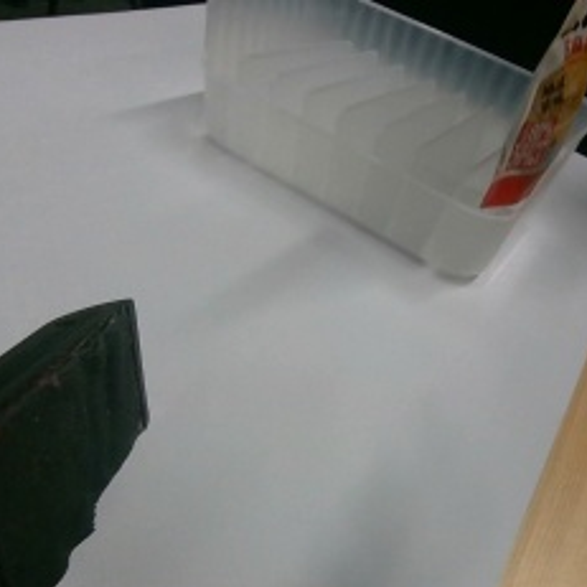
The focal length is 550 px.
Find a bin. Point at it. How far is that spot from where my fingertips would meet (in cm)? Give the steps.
Where the fingertips would meet: pixel (407, 342), depth ≈ 11.4 cm
Bin: pixel (357, 115), depth ≈ 31.8 cm
Ahead = object depth - fingertip depth = 31.8 - 11.4 = 20.4 cm
Right of the fingertips ≈ -1.2 cm
Down from the fingertips ≈ -11.7 cm
Total distance = √(ahead² + right² + down²) = √(20.4² + (-1.2)² + (-11.7)²) = 23.5 cm
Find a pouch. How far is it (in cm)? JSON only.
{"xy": [547, 120], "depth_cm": 29.6}
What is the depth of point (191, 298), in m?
0.26
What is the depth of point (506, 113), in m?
0.39
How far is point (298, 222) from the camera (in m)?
0.33
